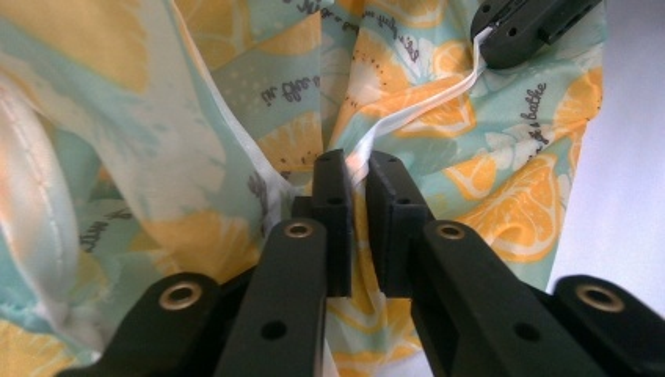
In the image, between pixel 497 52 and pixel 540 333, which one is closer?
pixel 540 333

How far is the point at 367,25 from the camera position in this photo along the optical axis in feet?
0.396

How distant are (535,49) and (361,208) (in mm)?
91

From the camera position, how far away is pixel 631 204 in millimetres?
137

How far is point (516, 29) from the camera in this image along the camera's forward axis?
0.377 feet

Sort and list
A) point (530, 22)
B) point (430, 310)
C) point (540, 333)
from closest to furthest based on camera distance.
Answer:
point (540, 333)
point (430, 310)
point (530, 22)

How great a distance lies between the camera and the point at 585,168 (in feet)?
0.457

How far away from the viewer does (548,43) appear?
0.399 ft

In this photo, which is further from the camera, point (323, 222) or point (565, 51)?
point (565, 51)

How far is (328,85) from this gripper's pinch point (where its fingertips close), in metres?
0.042

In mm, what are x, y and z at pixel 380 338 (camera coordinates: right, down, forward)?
(13, 40, 90)

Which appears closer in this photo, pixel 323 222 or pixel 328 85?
pixel 323 222

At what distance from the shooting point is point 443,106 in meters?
0.117

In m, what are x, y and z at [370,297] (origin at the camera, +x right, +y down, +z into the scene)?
(0.010, 0.029, 0.090)

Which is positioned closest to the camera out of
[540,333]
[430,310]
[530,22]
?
[540,333]

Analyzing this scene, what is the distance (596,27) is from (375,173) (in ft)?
0.378

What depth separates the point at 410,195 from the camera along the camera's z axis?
0.079m

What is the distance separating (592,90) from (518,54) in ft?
0.110

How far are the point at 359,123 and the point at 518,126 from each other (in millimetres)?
58

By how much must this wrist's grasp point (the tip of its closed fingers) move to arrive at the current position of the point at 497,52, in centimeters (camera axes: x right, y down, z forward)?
(5.4, -4.3, 1.2)

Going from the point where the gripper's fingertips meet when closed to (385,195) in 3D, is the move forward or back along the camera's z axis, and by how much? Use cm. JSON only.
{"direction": "back", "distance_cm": 2.7}

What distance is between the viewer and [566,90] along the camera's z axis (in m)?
0.126

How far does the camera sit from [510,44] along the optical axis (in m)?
0.116

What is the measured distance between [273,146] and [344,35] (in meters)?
0.056

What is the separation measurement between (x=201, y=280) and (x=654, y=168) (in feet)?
0.607

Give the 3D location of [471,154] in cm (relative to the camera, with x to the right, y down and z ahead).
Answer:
(4.5, -1.1, 11.1)

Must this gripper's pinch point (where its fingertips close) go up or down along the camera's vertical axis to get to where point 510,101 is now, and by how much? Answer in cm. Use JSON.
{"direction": "up", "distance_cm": 2.7}
